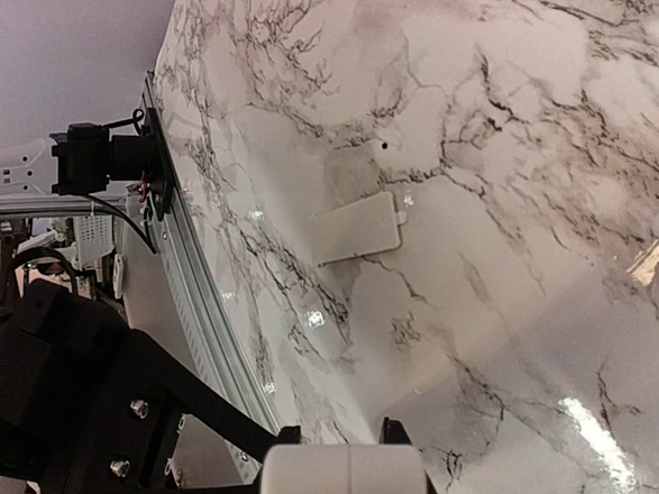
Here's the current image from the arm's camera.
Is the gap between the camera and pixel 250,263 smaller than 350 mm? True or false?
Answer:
True.
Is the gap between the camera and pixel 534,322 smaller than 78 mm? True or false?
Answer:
False.
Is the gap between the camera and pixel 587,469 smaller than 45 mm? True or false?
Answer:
False.
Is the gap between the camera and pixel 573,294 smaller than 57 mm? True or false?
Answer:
False.
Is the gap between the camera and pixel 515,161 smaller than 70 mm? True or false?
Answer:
False.
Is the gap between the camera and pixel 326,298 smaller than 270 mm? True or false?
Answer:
True.
